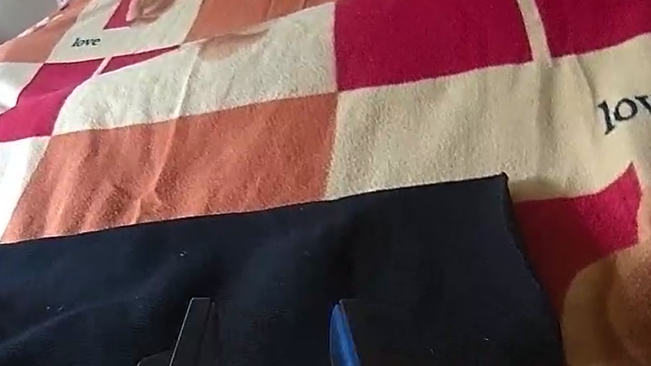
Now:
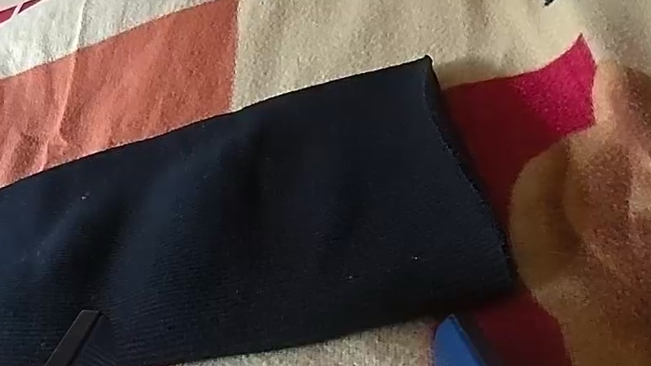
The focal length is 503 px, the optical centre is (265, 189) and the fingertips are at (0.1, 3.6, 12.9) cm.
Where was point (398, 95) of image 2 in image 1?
[479, 204]
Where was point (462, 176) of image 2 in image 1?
[530, 277]
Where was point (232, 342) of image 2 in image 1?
out of view
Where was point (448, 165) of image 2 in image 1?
[518, 267]
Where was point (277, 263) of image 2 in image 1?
[366, 334]
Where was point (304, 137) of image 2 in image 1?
[393, 230]
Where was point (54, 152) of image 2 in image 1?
[147, 208]
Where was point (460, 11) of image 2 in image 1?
[533, 135]
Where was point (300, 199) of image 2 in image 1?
[390, 283]
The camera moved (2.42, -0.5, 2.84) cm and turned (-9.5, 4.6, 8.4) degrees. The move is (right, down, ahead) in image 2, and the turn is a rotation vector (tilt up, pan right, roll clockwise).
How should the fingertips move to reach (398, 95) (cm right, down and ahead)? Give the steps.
Match in image 1: (479, 204)
Lens distortion: too large to triangulate
Depth by eye ≈ 17.4 cm
Right of the camera ≈ 4.8 cm
Down from the camera ≈ -3.4 cm
Offset = (right, down, depth) − fingertips = (4.8, -3.4, 17.4) − (0.1, 3.6, 12.9) = (4.7, -7.0, 4.5) cm
Between the fingers? no
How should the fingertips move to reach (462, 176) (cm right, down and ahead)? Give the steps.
Match in image 1: (530, 277)
Lens distortion: too large to triangulate
Depth by eye ≈ 14.3 cm
Right of the camera ≈ 5.9 cm
Down from the camera ≈ -0.4 cm
Offset = (right, down, depth) − fingertips = (5.9, -0.4, 14.3) − (0.1, 3.6, 12.9) = (5.8, -4.0, 1.4) cm
Between the fingers? no
